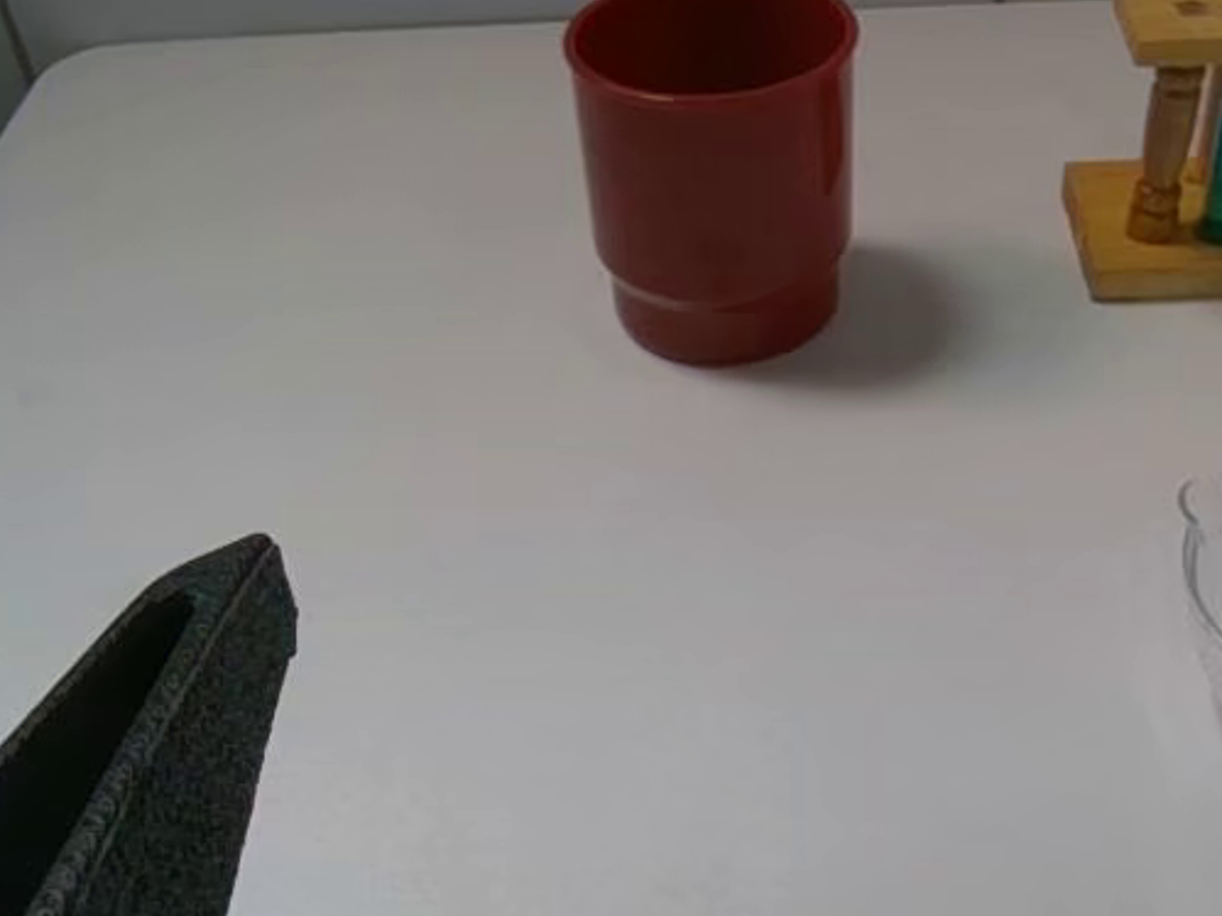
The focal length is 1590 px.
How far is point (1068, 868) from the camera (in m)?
0.35
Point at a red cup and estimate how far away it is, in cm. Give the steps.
Pixel: (708, 55)
Edge pixels: (586, 167), (848, 167)
Span in the image = 848 - 586 = 262 px
Real span ≈ 7.3 cm
Distance from the camera = focal length · real span / span in the image = 1590 · 7.3 / 262 = 44.3 cm
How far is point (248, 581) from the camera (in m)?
0.12
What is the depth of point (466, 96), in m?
0.60
